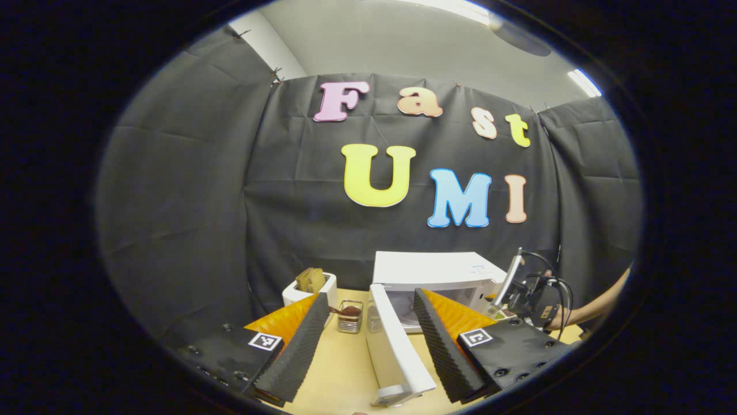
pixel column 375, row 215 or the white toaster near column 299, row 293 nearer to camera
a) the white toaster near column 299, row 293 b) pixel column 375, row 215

a

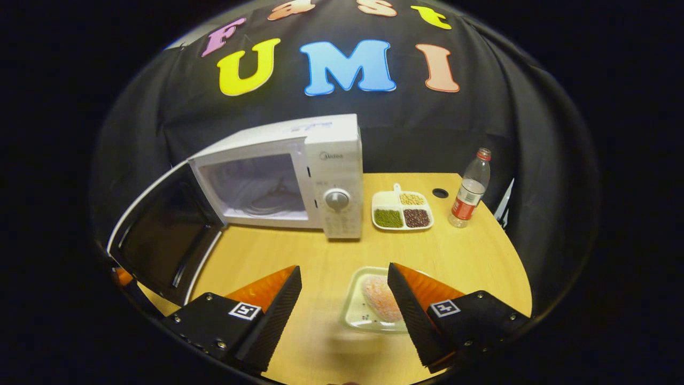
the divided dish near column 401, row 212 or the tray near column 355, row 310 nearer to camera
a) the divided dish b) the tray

b

